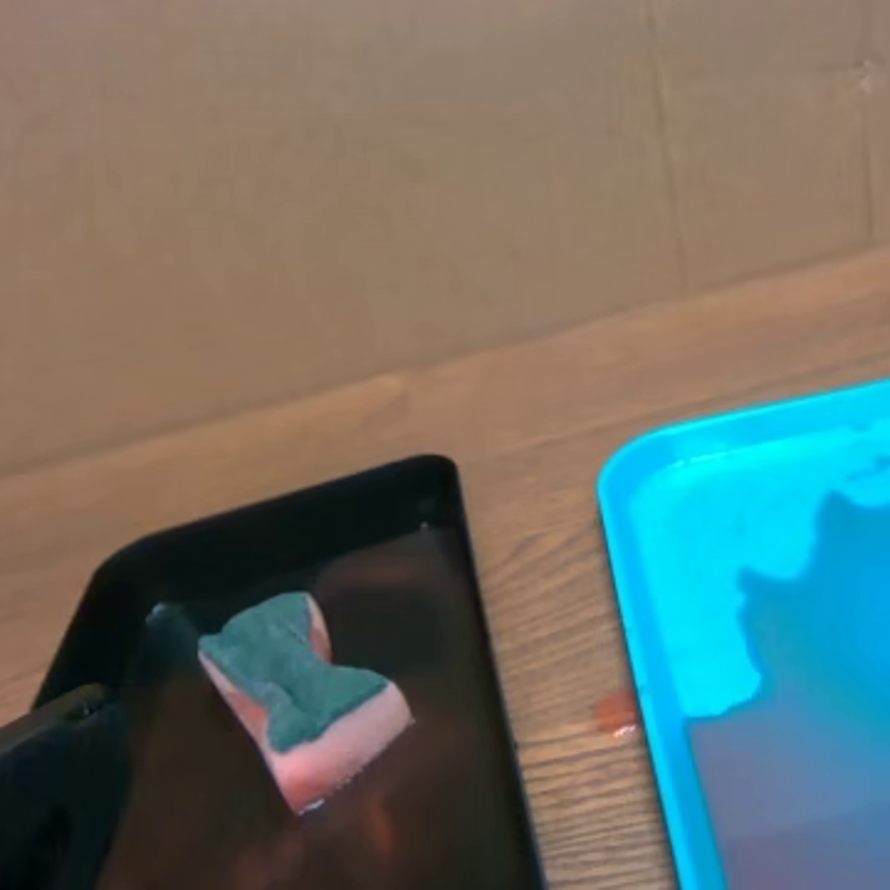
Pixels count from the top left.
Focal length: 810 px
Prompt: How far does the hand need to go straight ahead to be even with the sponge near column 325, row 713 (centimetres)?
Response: 14.9 centimetres

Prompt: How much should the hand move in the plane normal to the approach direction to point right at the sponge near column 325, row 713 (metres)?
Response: 0.070 metres to the left, 0.143 metres down

